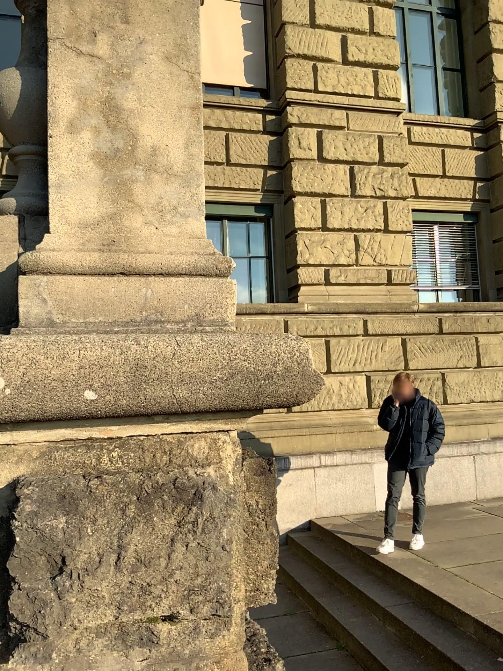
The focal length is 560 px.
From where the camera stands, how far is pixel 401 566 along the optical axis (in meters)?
4.93

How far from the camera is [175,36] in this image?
1229 millimetres

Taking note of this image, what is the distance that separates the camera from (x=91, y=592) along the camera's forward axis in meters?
0.95

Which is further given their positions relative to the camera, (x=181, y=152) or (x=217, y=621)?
(x=181, y=152)

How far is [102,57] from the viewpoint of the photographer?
1.18 m

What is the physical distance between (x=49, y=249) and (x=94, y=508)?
51 centimetres

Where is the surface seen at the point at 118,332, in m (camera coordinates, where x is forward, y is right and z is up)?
(1.04, -0.25, -0.01)

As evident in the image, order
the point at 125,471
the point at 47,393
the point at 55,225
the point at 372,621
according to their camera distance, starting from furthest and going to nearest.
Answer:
the point at 372,621, the point at 55,225, the point at 125,471, the point at 47,393

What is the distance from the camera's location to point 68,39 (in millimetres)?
1171

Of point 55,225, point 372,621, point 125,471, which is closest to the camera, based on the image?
point 125,471

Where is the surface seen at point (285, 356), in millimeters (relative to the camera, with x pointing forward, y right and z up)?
(1014, 64, -51)

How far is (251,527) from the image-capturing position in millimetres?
1147

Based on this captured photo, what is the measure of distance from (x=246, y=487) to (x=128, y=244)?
558mm

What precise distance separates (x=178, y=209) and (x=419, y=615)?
416cm

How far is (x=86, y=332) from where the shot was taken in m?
1.04

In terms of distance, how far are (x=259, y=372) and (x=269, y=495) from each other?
32 centimetres

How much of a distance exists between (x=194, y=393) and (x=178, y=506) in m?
0.21

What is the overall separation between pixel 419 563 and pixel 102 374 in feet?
15.7

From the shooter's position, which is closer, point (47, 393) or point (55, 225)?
point (47, 393)

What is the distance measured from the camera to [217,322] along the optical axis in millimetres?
1137

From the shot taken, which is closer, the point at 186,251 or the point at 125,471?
the point at 125,471

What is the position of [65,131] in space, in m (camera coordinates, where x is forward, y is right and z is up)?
(1.17, -0.39, 0.41)

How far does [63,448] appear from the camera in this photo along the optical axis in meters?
1.05
